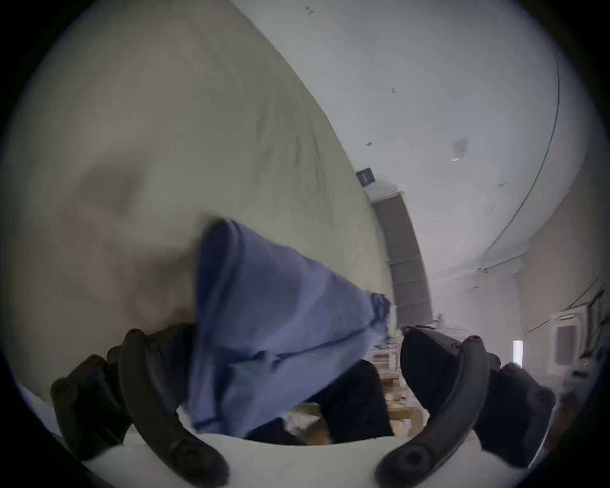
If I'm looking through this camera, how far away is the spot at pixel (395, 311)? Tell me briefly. It's about 107.1 centimetres away.
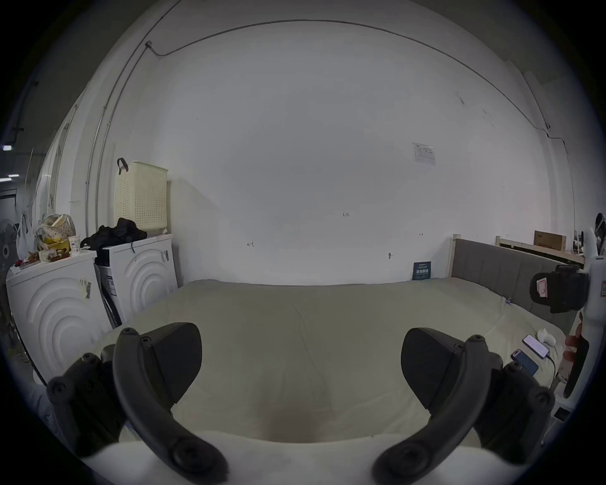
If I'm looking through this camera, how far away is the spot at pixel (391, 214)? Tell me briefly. It's about 114.5 centimetres away.
